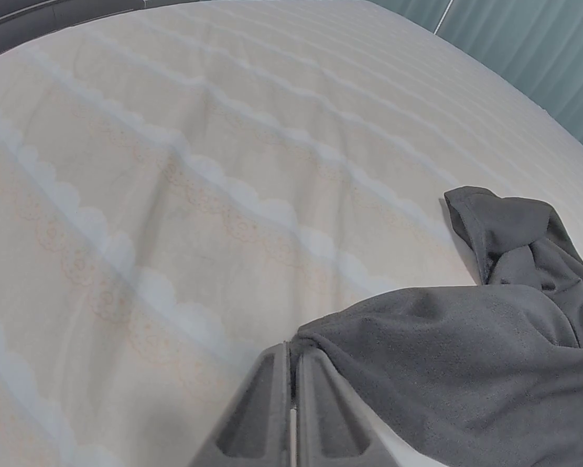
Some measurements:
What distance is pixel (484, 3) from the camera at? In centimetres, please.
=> Approximately 84.2 cm.
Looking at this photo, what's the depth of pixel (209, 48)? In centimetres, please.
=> Approximately 26.6 cm.
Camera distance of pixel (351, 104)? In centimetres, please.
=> Approximately 26.6 cm.
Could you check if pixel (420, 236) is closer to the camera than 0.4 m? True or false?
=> True.
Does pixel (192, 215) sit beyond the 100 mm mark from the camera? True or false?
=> True.
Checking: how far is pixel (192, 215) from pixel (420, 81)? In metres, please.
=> Approximately 0.437 m.
